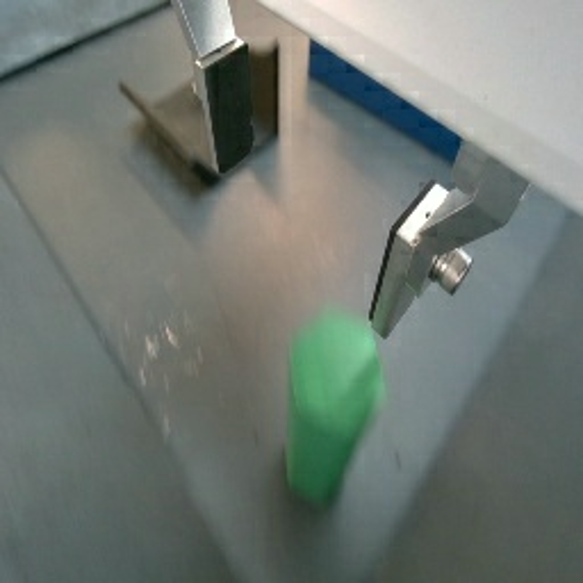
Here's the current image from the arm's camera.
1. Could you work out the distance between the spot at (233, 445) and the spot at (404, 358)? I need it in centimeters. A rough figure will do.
13 cm.
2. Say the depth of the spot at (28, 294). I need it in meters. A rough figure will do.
0.24 m.
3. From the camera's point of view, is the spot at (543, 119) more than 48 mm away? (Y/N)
Y.
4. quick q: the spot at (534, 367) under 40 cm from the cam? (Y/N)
Y.
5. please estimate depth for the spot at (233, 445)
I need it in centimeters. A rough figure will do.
23 cm.
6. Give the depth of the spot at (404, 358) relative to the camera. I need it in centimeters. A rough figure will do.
26 cm.
